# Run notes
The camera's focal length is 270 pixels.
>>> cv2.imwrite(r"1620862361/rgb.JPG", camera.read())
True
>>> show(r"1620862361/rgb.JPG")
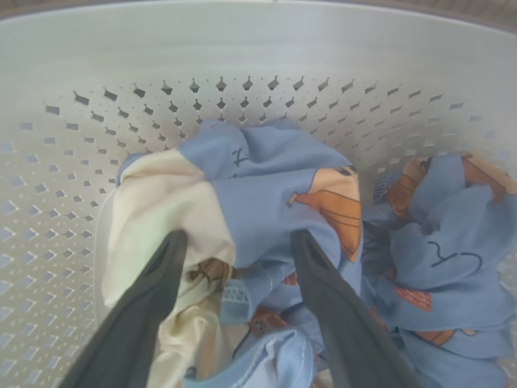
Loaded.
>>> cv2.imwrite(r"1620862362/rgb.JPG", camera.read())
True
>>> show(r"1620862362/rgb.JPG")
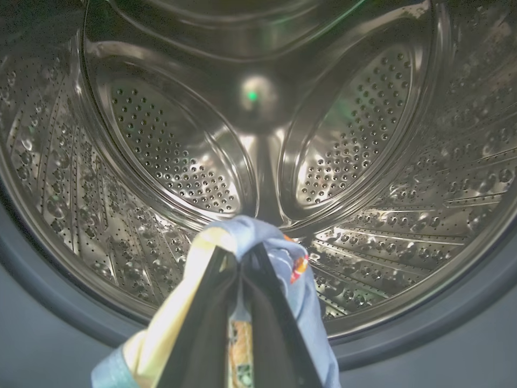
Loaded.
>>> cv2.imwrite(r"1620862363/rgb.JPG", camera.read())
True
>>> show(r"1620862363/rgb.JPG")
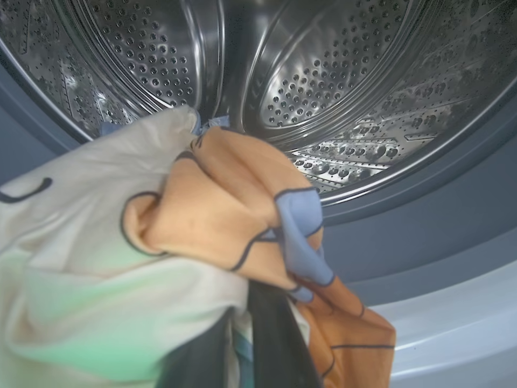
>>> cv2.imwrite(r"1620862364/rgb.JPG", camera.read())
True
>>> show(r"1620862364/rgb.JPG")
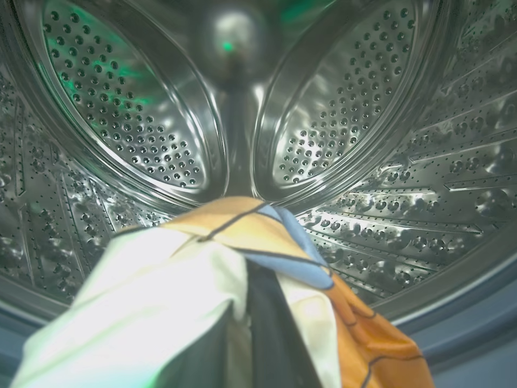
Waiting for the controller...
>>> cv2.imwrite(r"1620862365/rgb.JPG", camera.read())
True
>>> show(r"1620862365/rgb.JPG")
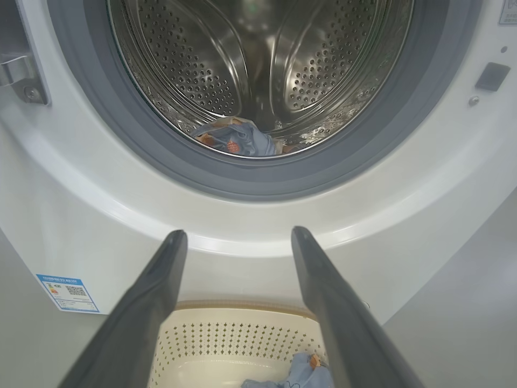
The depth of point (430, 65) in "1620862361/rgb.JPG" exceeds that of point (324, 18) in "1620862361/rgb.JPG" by 0.037 m.
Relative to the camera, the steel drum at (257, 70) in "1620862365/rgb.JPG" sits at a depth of 0.552 m.
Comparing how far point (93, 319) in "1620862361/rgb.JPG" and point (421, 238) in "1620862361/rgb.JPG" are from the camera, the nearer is point (421, 238) in "1620862361/rgb.JPG".
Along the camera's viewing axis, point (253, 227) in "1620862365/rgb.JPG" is 0.329 m out.
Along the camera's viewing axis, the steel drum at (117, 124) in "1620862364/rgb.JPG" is 0.358 m out.
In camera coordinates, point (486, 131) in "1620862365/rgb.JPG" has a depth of 0.255 m.
